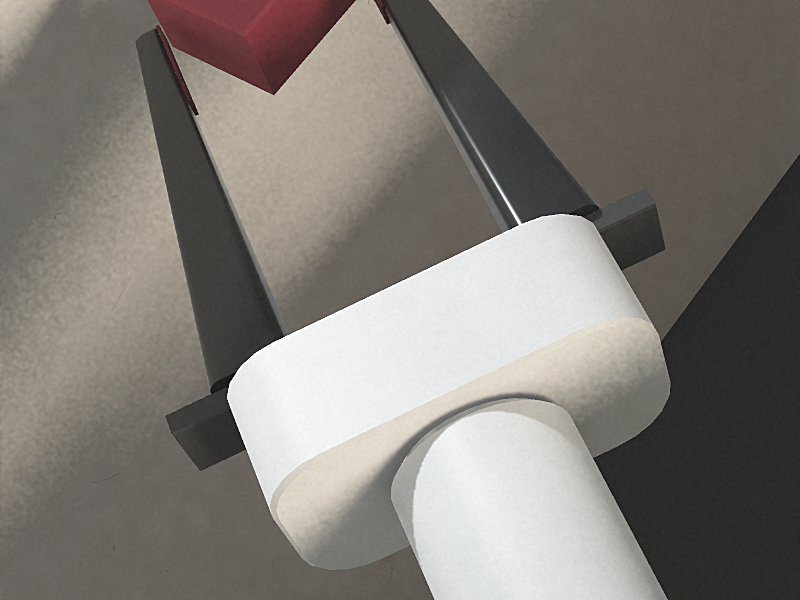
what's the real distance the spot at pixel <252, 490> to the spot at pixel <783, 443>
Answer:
2.5ft
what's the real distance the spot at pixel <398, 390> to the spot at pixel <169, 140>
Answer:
0.4ft
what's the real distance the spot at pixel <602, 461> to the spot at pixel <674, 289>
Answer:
0.5ft
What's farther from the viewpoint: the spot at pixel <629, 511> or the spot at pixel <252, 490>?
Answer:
the spot at pixel <629, 511>
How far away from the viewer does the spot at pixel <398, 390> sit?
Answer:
Close to 1.2ft.
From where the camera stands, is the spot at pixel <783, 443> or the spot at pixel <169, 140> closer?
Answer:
The spot at pixel <169, 140> is the nearer one.
